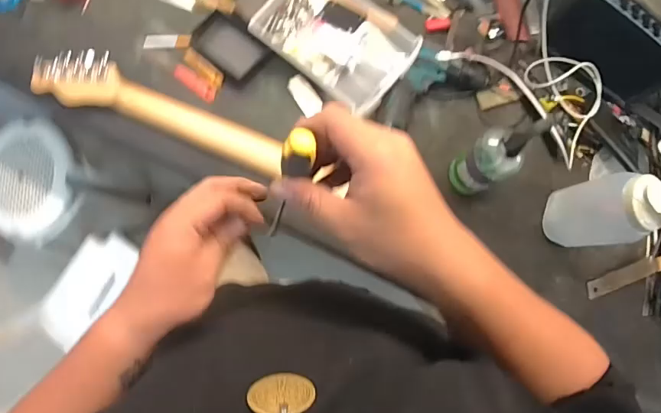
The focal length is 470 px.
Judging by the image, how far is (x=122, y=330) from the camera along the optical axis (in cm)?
33.5

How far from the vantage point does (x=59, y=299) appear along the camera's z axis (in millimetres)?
1002

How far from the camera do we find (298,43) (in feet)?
2.25

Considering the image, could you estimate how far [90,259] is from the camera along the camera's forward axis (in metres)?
1.05

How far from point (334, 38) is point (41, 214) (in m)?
0.83

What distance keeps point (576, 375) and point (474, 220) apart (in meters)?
0.39

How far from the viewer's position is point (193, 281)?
356mm

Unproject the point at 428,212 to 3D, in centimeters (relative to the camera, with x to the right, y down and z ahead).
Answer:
(6.9, 0.4, 32.6)

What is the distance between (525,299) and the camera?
34.3 cm

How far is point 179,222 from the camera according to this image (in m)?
0.36

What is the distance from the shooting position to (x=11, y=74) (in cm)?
101.6

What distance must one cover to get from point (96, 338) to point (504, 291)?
12.70 inches

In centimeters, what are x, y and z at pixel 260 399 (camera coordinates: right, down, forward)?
(-4.0, 12.5, 28.4)

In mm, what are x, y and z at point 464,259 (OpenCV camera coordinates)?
(100, 38, 335)

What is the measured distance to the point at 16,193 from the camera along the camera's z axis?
99.5 cm
